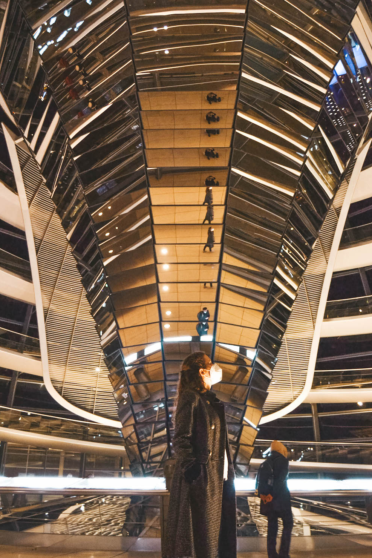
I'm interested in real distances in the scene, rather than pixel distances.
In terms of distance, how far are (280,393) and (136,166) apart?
10.7 metres

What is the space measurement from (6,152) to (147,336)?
67.1 feet

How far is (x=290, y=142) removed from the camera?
10137 millimetres

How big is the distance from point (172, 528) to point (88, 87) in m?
7.85

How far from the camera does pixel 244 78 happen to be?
927 cm

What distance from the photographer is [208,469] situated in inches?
133

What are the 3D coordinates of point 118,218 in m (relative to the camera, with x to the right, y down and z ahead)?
(-1.40, -1.26, 11.14)

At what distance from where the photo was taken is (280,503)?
600 centimetres

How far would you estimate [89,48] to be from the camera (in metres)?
8.84

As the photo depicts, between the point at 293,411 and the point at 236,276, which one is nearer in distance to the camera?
the point at 236,276

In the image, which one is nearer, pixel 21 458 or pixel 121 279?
pixel 121 279

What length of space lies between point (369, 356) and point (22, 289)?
20.8 m

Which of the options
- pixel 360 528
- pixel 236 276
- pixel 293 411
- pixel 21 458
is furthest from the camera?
pixel 293 411

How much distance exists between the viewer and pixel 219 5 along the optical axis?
838 centimetres

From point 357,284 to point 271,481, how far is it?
28973 millimetres

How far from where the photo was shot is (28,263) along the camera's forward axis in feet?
78.8

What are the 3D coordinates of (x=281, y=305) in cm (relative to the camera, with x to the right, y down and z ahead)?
(229, 63, 1288)

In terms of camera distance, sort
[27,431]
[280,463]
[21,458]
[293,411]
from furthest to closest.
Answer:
[293,411]
[21,458]
[27,431]
[280,463]

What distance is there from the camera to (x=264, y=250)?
11598 millimetres

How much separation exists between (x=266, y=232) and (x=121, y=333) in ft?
13.6

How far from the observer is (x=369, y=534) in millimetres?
7806

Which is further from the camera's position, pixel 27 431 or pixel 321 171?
pixel 27 431

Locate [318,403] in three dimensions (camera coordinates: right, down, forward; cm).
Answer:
(815, 766, 3310)
